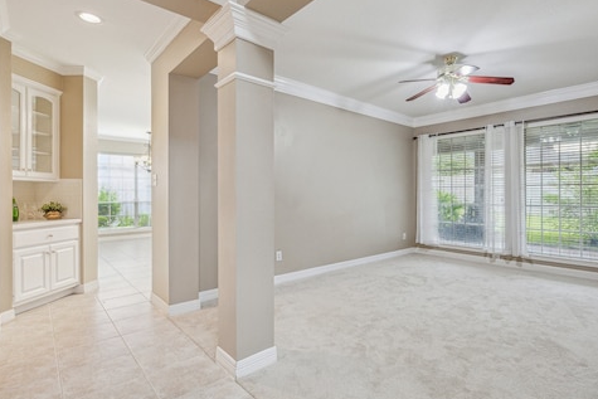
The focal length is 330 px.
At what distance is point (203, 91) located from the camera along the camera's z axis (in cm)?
379

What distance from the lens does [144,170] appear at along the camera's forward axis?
9916 millimetres

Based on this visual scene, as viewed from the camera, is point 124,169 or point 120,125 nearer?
point 120,125

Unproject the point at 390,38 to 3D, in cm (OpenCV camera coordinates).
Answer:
(91, -156, 305)

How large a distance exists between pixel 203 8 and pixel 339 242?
12.2ft

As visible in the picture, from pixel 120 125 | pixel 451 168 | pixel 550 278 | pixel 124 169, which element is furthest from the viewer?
pixel 124 169

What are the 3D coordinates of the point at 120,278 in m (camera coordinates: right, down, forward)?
(-2.51, 1.13, 5.05)

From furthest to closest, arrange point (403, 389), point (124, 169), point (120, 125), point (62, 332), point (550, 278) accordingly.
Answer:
point (124, 169)
point (120, 125)
point (550, 278)
point (62, 332)
point (403, 389)

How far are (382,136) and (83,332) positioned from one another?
4829 mm

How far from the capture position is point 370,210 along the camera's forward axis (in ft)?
18.2

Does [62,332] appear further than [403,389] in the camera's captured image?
Yes

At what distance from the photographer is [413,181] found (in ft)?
20.6

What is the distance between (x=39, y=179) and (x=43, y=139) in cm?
53

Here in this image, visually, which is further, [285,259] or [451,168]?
[451,168]

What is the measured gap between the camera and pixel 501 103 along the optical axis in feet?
16.0

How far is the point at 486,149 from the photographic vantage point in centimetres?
502

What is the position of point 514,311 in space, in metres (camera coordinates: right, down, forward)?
(2.19, 1.13, 3.11)

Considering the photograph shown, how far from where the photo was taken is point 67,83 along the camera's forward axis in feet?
14.1

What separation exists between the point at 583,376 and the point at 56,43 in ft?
17.4

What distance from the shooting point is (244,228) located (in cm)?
223

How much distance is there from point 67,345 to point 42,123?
2755 millimetres

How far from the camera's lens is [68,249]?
13.6ft

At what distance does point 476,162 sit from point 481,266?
5.73ft
